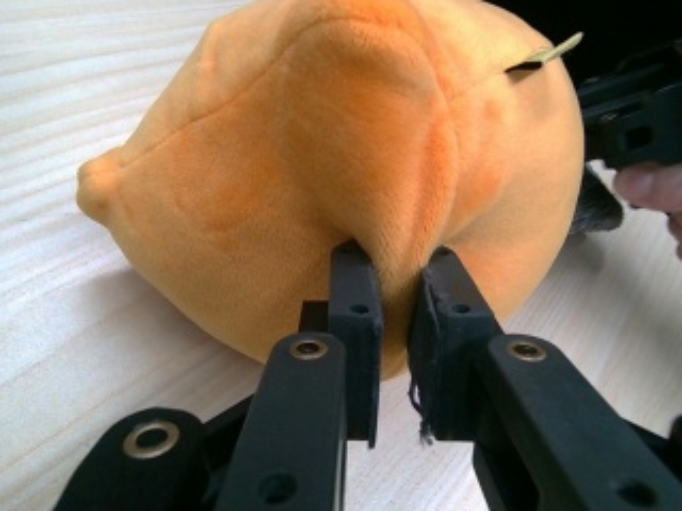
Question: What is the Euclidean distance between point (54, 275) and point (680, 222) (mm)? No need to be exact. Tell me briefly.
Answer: Just about 252 millimeters.

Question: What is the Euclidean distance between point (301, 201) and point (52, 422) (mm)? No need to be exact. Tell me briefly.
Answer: Just about 96 millimeters.

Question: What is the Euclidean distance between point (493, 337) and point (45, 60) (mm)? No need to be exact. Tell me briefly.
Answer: Just about 217 millimeters.

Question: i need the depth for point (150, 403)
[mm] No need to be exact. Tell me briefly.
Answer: 139 millimeters or so.

